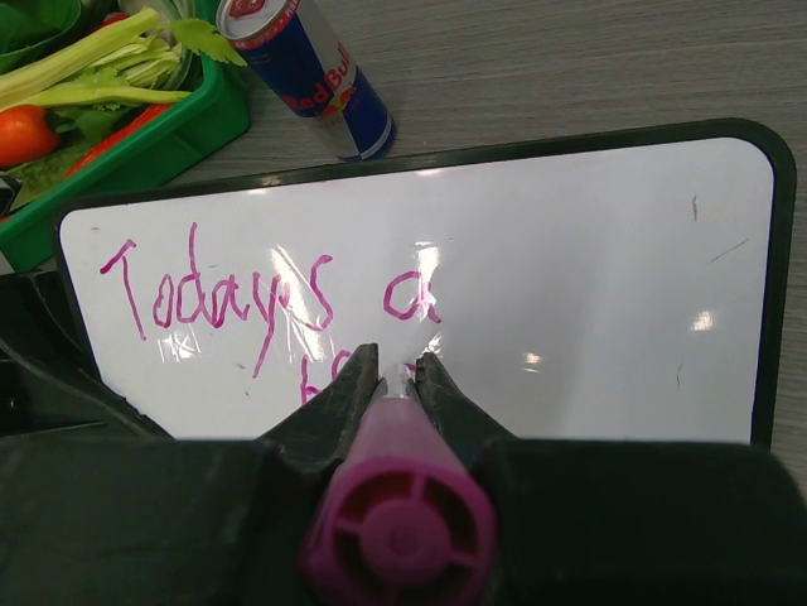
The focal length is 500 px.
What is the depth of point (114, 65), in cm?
42.2
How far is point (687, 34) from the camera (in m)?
0.303
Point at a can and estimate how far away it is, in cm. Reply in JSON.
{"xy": [284, 38], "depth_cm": 26.2}
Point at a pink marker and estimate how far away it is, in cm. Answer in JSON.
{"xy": [401, 533], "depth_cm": 5.1}
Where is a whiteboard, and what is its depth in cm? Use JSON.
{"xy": [584, 289], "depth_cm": 17.3}
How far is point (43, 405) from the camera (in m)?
0.250
